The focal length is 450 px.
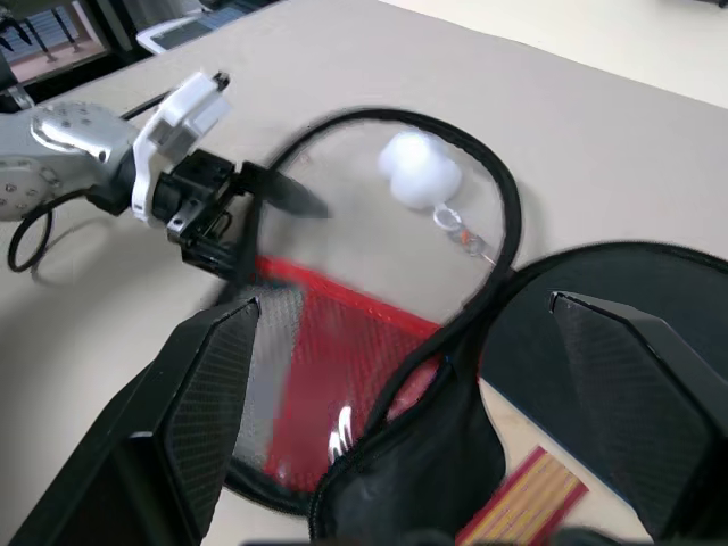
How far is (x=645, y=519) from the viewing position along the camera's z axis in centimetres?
7.1

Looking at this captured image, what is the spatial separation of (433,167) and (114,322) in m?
0.253

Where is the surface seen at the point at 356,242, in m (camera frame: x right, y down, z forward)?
(-0.001, -0.022, 0.325)

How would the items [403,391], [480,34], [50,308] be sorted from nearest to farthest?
[403,391]
[50,308]
[480,34]

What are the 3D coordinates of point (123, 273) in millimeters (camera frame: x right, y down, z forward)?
(-180, 1, 342)

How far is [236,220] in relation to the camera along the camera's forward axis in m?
0.320

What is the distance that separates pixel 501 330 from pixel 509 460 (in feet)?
0.231

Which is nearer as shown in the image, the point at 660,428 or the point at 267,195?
the point at 660,428

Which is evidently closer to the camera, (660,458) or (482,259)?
(660,458)

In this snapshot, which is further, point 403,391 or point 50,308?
point 50,308

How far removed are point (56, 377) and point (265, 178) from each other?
19.4cm

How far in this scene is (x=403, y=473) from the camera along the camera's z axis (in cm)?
21.6

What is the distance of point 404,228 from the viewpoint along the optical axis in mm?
327

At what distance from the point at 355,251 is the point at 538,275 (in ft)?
0.401

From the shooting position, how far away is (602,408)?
3.34 inches

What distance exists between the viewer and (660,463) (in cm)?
6.8

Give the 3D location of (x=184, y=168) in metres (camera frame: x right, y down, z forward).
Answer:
(-0.113, -0.067, 0.290)

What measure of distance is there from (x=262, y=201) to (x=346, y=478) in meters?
0.200

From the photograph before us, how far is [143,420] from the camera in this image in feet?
0.201

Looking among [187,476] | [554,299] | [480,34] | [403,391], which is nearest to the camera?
[187,476]

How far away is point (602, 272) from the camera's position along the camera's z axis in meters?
0.272

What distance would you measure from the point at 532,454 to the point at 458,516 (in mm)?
46

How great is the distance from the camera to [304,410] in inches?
9.69
